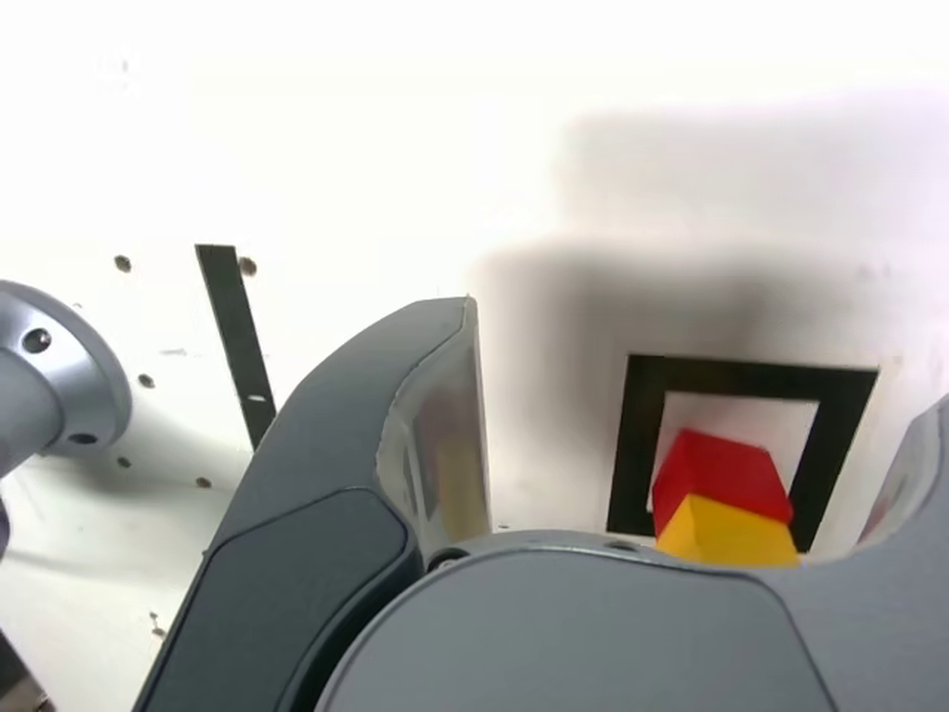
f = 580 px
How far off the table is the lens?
21.9 centimeters
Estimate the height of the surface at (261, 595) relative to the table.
18.2 centimeters
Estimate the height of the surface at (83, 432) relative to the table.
1.9 centimeters
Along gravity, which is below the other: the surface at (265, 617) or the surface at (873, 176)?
the surface at (873, 176)
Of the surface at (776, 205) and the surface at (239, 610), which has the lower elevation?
the surface at (776, 205)
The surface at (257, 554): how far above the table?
17.7 centimeters
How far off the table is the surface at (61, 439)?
2.4 centimeters
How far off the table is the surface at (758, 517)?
4.3 centimeters
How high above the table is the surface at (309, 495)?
16.8 centimeters
